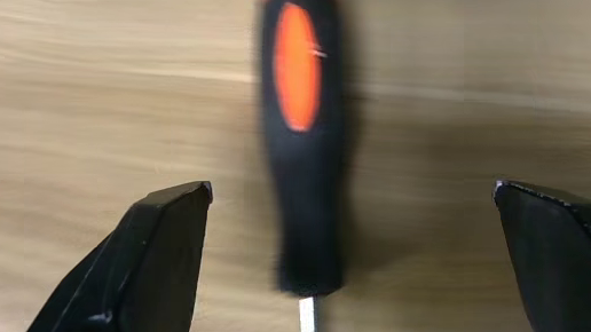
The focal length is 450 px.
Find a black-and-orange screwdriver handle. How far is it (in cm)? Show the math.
Pixel: (302, 115)
Edge pixels: (264, 132), (343, 129)
Apparent size = sqrt((343 - 264)^2 + (132 - 129)^2) = 79 px
Actual size ≈ 2.3 cm
Depth = focal length * actual size / apparent size = 450 * 2.3 / 79 = 13.1 cm
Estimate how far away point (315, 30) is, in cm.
12.6
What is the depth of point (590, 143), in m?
0.133
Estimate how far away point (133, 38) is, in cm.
15.3
